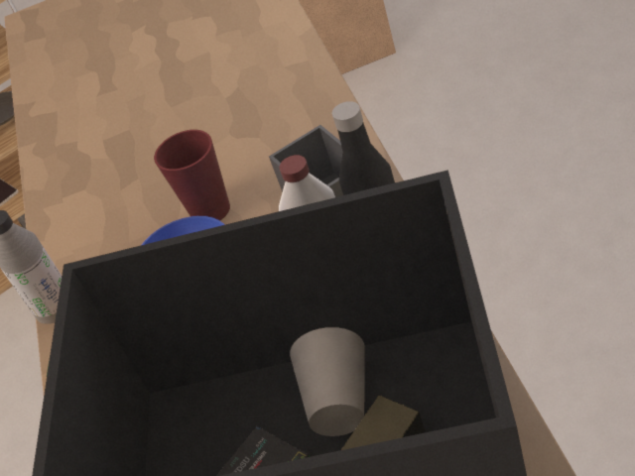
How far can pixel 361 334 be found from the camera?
43.80 inches

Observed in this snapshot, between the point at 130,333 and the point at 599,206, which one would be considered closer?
the point at 130,333

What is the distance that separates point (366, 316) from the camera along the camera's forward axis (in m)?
1.092

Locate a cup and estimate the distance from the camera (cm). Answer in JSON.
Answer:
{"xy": [330, 379], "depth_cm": 101.5}

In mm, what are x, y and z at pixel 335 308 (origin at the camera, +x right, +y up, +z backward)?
(20, -77, -1080)

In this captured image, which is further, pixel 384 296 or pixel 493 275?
pixel 493 275

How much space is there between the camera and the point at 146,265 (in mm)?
1012

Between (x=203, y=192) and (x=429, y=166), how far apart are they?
55.55 inches

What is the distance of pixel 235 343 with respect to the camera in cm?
110.7

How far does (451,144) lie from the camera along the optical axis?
266.6cm

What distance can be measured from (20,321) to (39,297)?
143.4 centimetres

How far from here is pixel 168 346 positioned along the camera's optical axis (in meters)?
1.102

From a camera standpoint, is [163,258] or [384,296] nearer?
[163,258]

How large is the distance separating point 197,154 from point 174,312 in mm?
329

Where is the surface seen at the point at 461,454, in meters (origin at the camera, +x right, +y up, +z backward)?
(0.111, -0.167, -0.774)

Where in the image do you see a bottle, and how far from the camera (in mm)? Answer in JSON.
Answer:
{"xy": [26, 266], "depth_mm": 1214}

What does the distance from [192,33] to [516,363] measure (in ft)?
3.220

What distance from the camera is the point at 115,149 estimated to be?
4.982ft

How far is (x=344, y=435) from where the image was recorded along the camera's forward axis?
104.8 centimetres
